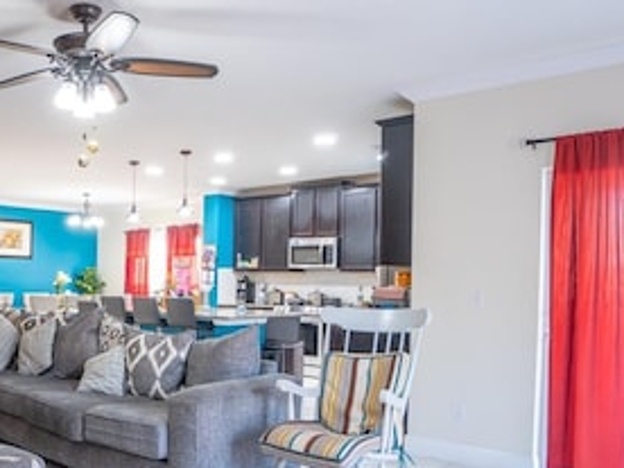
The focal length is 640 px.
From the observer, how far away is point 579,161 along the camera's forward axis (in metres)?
4.10

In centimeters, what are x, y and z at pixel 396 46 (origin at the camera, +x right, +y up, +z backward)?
(42, 103, -390)

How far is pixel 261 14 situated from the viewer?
3.34 metres

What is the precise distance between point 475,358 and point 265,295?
5176 millimetres

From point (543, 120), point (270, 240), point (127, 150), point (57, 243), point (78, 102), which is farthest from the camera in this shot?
point (57, 243)

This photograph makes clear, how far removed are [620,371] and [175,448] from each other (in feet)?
8.15

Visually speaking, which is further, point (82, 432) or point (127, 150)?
point (127, 150)

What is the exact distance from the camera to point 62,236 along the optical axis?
10894 millimetres

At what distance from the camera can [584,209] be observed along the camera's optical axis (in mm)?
4055

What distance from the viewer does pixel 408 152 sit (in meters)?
4.94

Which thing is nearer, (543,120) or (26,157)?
(543,120)

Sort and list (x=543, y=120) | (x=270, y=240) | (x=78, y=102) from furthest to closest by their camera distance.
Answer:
(x=270, y=240) → (x=543, y=120) → (x=78, y=102)

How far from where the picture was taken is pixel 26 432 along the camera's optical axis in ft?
12.1

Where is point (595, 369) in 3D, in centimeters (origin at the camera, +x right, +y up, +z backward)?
(153, -78, -393)

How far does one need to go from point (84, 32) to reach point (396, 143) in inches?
104

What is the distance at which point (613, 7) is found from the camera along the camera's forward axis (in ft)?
11.7

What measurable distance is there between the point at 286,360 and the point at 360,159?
252 centimetres

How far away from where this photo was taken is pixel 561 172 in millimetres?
4150

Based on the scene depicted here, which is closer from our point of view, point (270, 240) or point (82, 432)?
point (82, 432)

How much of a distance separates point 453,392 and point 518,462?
0.56 meters

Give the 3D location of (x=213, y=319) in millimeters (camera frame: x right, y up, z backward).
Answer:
(-862, -742, -5389)

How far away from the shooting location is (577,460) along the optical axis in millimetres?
3886

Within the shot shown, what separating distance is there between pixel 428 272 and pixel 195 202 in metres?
6.13
